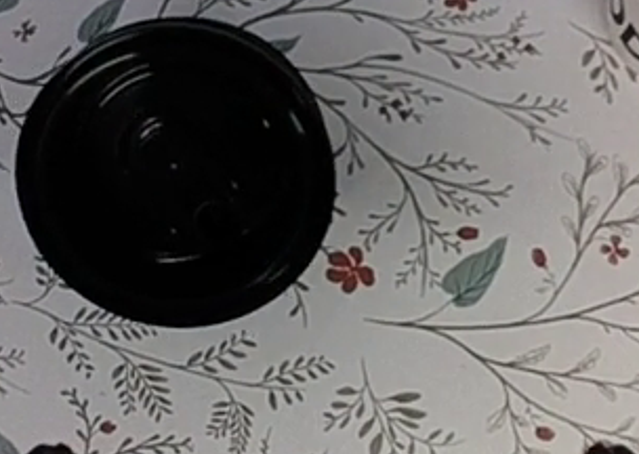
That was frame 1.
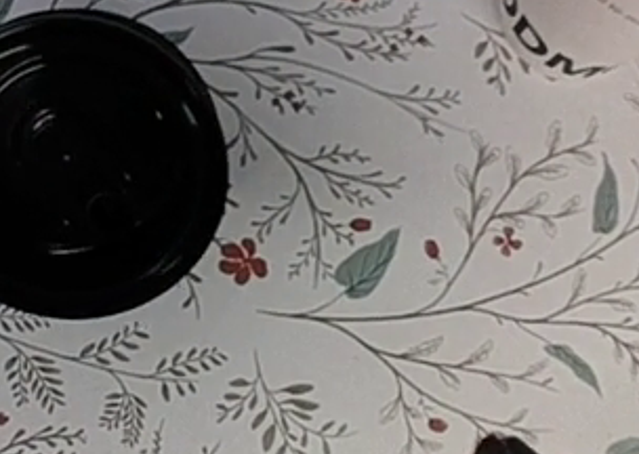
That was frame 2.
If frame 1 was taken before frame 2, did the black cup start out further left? no
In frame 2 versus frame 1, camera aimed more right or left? right
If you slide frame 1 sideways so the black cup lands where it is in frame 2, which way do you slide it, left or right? left
